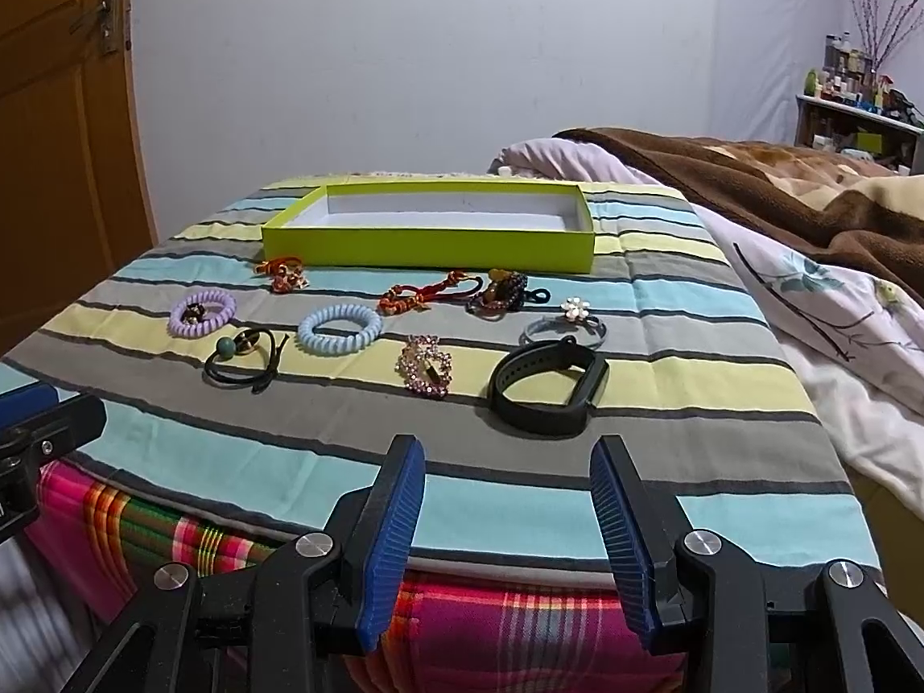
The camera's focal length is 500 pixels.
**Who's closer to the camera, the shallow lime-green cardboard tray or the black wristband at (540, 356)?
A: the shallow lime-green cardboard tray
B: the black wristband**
B

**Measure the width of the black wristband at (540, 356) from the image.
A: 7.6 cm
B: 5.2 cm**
B

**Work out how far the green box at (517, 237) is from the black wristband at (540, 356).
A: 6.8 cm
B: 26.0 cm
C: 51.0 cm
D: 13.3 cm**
D

